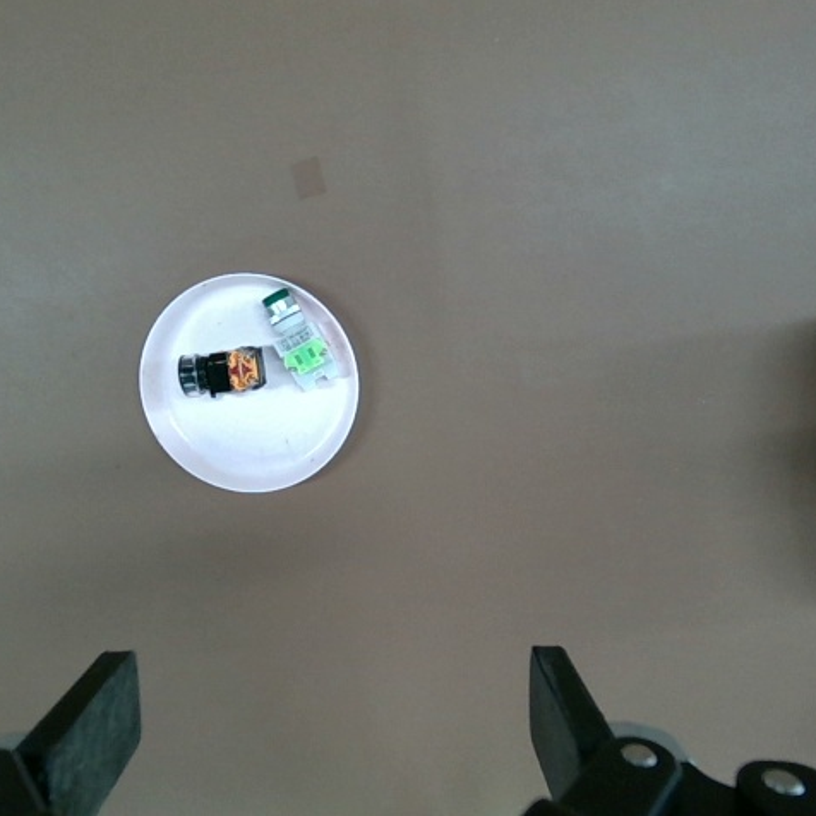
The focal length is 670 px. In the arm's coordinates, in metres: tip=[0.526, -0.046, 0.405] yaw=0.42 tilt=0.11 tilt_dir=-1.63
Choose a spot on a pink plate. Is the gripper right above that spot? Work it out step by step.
Pink plate: pixel (247, 448)
Spot straight below the gripper: (393, 395)
Error right in the image ≈ -0.128 m
Error up in the image ≈ -0.046 m
Image right, in the arm's axes = (cos(yaw), sin(yaw)) = (cos(0.42), sin(0.42)) = (0.913, 0.408)
Image up, in the arm's axes = (-sin(yaw), cos(yaw)) = (-0.408, 0.913)
Move = error right × image right + error up × image up = -0.128 × (0.913, 0.408) + (-0.046) × (-0.408, 0.913) = (-0.098, -0.094) m
New position = tip + move = (0.526, -0.046) + (-0.098, -0.094) = (0.428, -0.140) m
Length of the move = √((-0.098)² + (-0.094)²) = 0.136 m
Lined up (within 0.02 m)? 0.136 ≥ 0.02, so no
